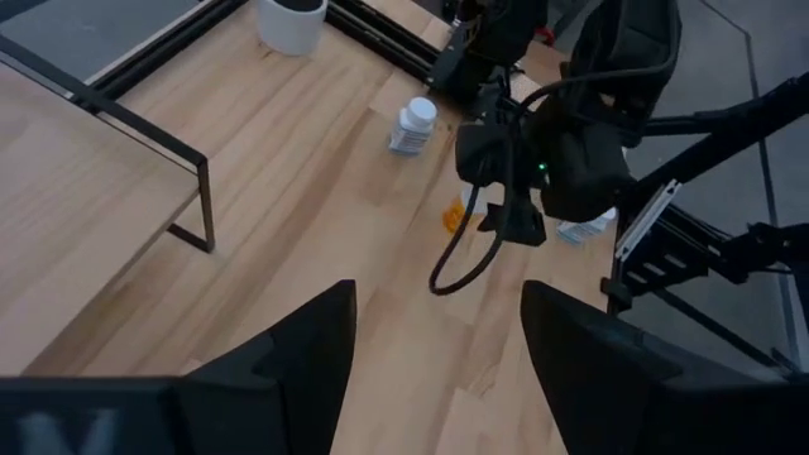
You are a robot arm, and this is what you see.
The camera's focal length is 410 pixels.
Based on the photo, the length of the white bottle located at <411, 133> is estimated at 0.083 m.
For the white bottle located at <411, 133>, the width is 0.049 m.
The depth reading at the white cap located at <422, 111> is 0.552 m.
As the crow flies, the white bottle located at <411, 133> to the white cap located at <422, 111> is 0.034 m.
